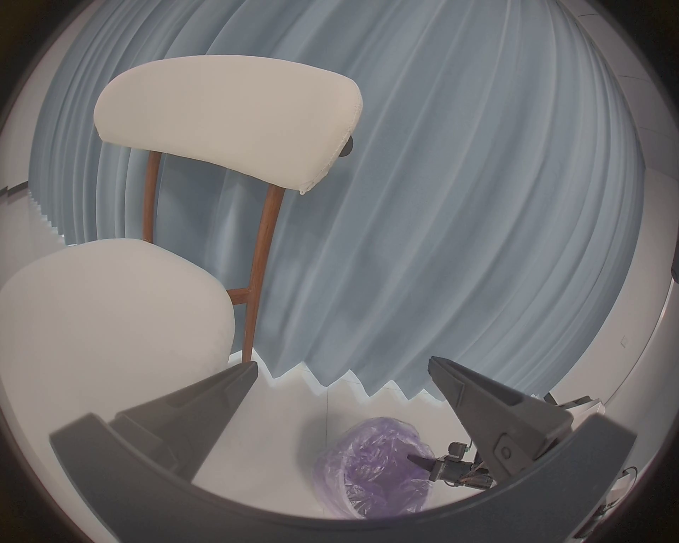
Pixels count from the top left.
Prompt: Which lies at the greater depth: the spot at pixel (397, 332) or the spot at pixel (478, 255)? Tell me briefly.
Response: The spot at pixel (397, 332).

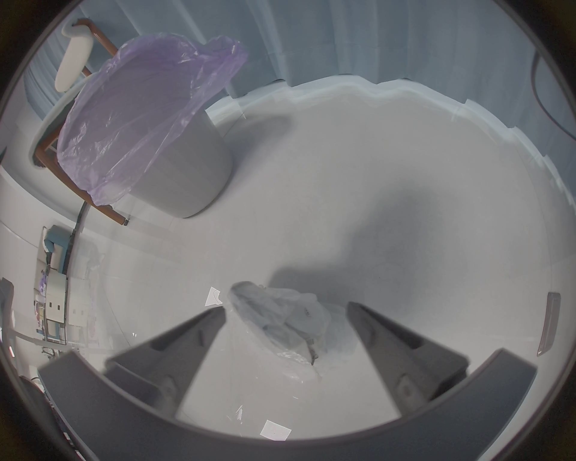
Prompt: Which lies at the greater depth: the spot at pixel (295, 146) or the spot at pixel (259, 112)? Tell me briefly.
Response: The spot at pixel (259, 112).

